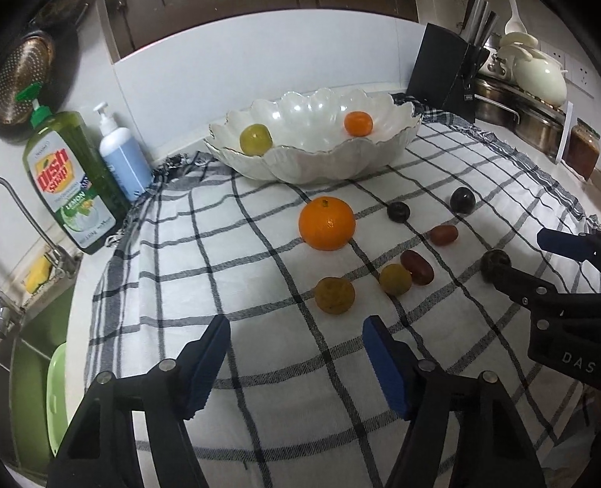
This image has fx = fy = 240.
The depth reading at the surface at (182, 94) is 12 in.
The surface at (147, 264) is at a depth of 9 in.
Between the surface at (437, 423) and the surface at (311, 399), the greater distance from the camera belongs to the surface at (311, 399).
